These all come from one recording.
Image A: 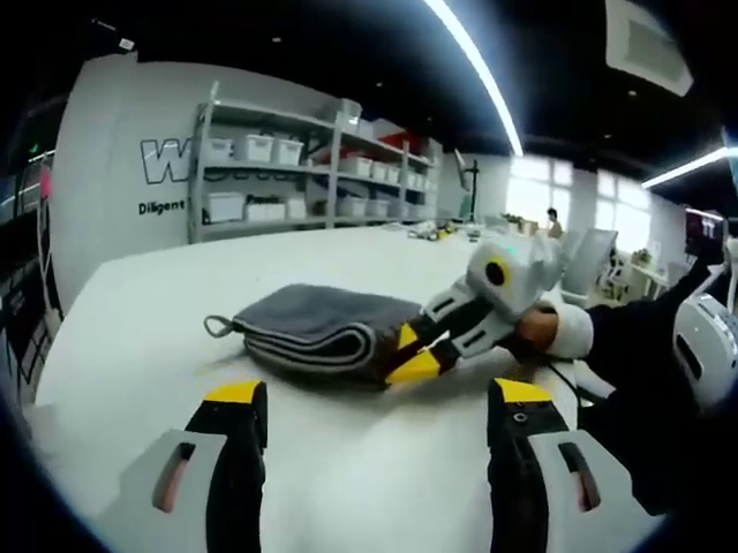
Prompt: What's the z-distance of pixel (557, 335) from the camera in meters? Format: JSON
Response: {"answer_m": 0.24}

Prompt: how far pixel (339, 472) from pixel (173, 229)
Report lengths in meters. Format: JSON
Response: {"answer_m": 2.72}

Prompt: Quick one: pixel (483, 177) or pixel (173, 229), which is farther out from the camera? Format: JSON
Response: {"answer": "pixel (483, 177)"}

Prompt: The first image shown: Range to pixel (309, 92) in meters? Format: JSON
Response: {"answer_m": 2.58}

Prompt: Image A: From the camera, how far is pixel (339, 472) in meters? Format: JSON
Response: {"answer_m": 0.13}

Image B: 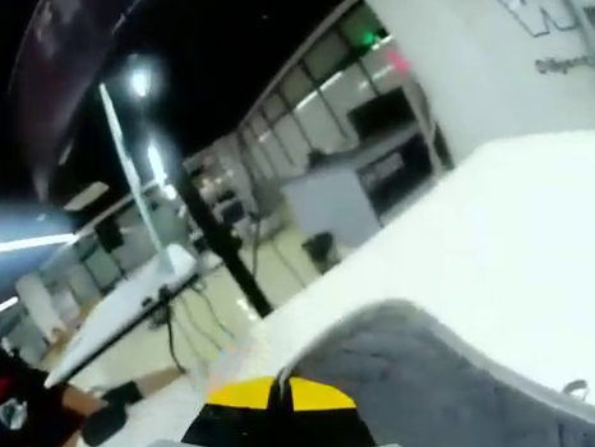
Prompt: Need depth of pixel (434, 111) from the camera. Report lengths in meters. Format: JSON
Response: {"answer_m": 2.03}

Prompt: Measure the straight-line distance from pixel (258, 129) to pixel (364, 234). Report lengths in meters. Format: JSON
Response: {"answer_m": 3.54}

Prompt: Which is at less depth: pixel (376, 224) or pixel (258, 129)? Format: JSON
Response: {"answer": "pixel (376, 224)"}

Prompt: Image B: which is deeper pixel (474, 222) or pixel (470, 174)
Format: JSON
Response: {"answer": "pixel (470, 174)"}

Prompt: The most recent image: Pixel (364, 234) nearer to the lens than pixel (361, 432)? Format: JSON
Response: {"answer": false}

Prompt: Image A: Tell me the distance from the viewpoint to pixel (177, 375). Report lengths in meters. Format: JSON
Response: {"answer_m": 0.19}

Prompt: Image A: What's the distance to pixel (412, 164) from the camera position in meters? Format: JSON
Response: {"answer_m": 4.39}

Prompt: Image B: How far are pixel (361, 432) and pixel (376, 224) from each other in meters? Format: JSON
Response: {"answer_m": 2.02}

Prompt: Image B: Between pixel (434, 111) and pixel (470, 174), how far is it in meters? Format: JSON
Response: {"answer_m": 1.97}

